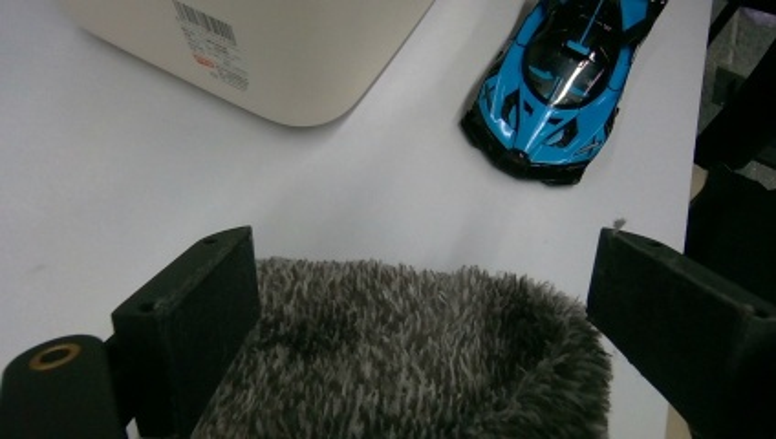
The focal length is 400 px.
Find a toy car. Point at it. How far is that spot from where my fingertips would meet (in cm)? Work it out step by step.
Where the fingertips would meet: pixel (422, 246), depth: about 11.4 cm
Toy car: pixel (537, 123), depth: about 19.3 cm
Ahead = object depth - fingertip depth = 19.3 - 11.4 = 7.9 cm
Right of the fingertips: about 6.3 cm
Down from the fingertips: about -5.4 cm
Total distance = sqrt(ahead^2 + right^2 + down^2) = sqrt(7.9^2 + 6.3^2 + (-5.4)^2) = 11.5 cm
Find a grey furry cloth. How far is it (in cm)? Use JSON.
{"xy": [392, 352], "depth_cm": 10.6}
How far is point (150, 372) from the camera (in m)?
0.060
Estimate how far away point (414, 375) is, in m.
0.101
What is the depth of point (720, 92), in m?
1.231
